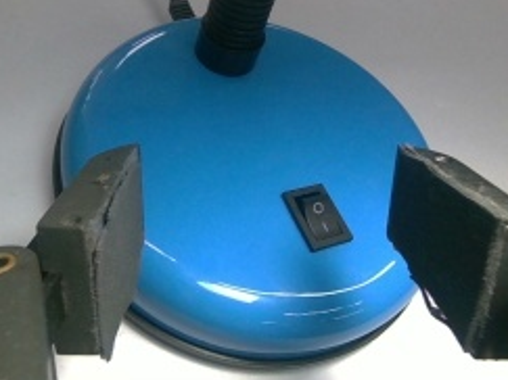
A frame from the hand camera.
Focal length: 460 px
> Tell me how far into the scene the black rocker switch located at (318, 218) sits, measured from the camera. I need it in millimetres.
141 mm.
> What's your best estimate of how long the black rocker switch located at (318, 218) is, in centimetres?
2.0 cm.
